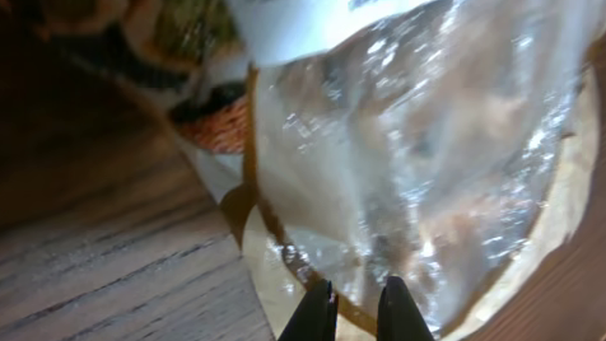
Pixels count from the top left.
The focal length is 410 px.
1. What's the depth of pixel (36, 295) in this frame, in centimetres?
8.7 centimetres.
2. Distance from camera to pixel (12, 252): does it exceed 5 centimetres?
Yes.
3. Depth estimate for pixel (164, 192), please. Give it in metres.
0.090 metres.
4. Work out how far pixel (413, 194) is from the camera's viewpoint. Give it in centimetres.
9.1 centimetres.
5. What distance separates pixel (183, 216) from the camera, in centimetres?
9.4 centimetres.
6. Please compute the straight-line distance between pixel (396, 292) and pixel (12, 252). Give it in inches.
2.8 inches.
